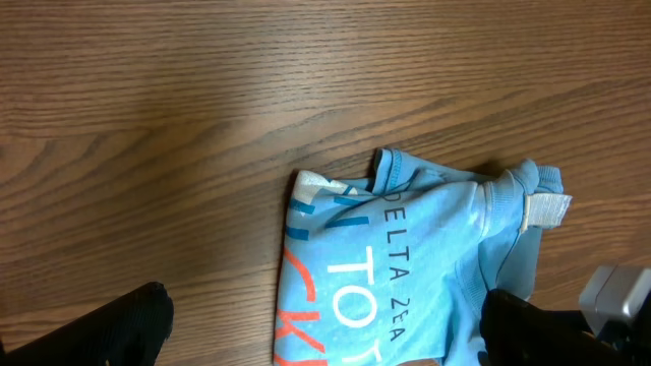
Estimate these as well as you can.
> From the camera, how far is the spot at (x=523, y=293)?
27.9 centimeters
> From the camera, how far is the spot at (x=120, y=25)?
21.8 centimeters
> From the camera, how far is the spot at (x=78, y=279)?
24.4 centimeters
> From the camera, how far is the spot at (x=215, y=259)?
26.5 centimeters
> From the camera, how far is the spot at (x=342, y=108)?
26.3 centimeters
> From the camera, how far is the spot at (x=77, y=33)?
21.3 centimeters
